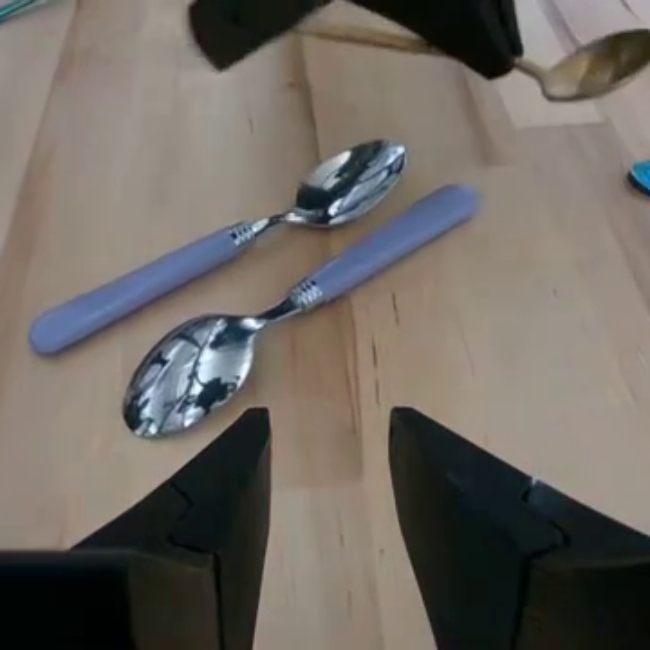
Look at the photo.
the gold spoon @ [609, 60] offset above or below gripper aim (wrist camera) (centimeters; use signs: + is up): 7
range to the shiny silver spoon @ [192, 371] from gripper tips (centimeters): 10
left/right shift for the gold spoon @ [609, 60] (centimeters; use signs: + is right): 11
end effector to the gold spoon @ [609, 60] axial (centimeters): 13
